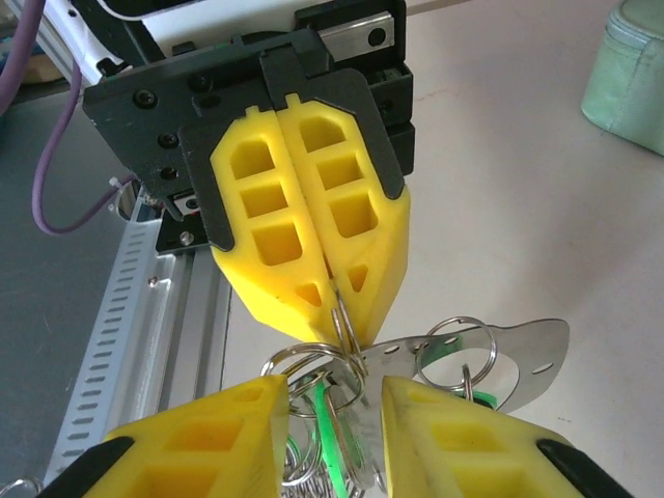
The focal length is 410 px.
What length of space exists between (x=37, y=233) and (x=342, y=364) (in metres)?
0.496

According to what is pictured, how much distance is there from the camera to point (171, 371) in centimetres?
32.2

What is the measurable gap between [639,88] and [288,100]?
13.57 inches

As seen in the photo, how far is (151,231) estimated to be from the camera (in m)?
0.423

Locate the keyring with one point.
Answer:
(346,330)

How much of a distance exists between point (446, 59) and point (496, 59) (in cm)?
5.7

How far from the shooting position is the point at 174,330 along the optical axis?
0.345m

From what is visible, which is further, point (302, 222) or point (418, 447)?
point (302, 222)

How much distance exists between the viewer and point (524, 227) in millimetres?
329

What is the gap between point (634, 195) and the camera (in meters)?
0.325

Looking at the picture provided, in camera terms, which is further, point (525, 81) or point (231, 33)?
point (525, 81)

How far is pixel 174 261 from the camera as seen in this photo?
15.39 inches

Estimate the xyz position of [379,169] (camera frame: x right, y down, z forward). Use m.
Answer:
(0.012, -0.020, 0.104)

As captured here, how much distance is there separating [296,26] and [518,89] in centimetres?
38.0

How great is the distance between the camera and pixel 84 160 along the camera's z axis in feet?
1.733

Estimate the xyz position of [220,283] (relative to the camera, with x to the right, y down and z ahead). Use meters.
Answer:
(-0.098, 0.031, 0.365)

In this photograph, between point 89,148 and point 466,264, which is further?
point 89,148

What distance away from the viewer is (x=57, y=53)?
24.05 inches
